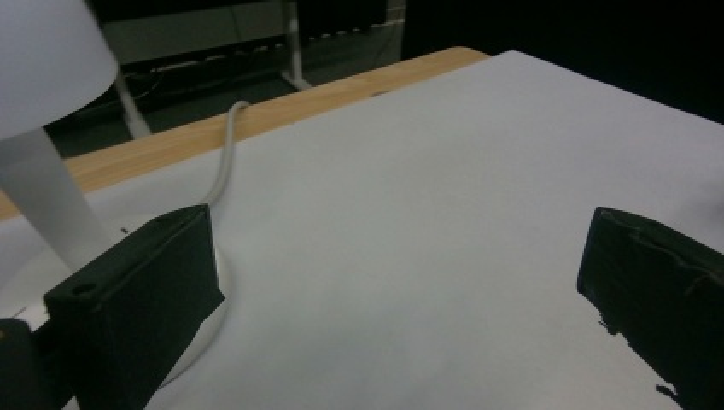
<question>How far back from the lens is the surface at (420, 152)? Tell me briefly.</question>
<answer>Depth: 36.3cm.</answer>
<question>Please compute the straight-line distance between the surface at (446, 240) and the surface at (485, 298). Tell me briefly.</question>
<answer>Roughly 5.4cm in a straight line.</answer>
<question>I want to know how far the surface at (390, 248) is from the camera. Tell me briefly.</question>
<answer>About 27.0cm.</answer>
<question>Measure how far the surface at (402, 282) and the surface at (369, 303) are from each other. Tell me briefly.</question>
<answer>Looks like 2.7cm.</answer>
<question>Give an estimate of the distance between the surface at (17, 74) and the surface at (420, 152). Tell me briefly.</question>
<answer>30.0cm</answer>
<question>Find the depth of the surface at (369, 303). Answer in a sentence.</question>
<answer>That's 23.6cm.</answer>
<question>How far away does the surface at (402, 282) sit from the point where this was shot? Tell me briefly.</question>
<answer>Close to 24.9cm.</answer>
